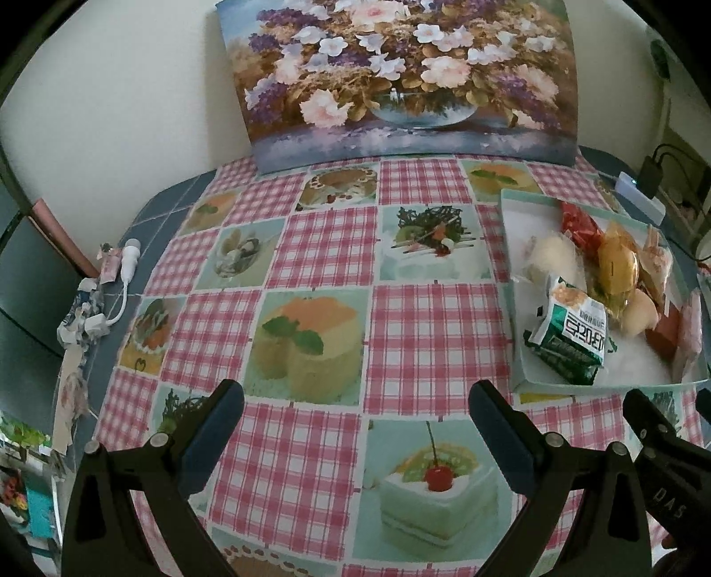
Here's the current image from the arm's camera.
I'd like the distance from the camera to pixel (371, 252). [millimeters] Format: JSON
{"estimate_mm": 291}
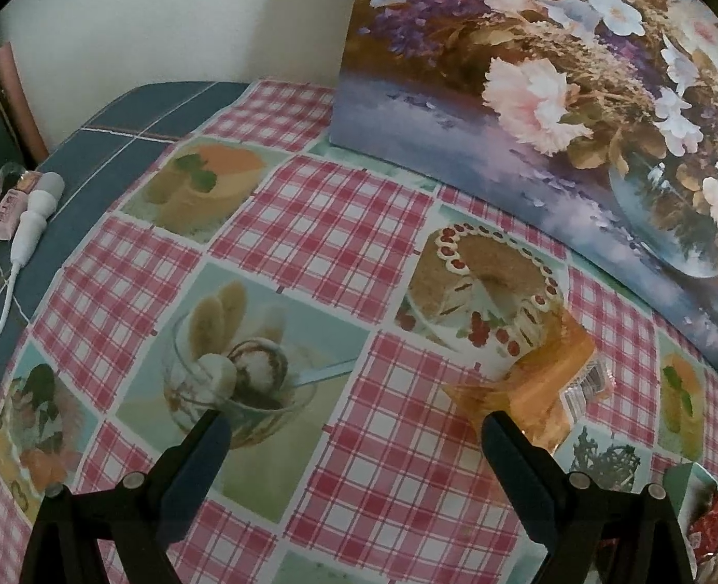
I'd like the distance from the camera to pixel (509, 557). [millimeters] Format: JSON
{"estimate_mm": 114}
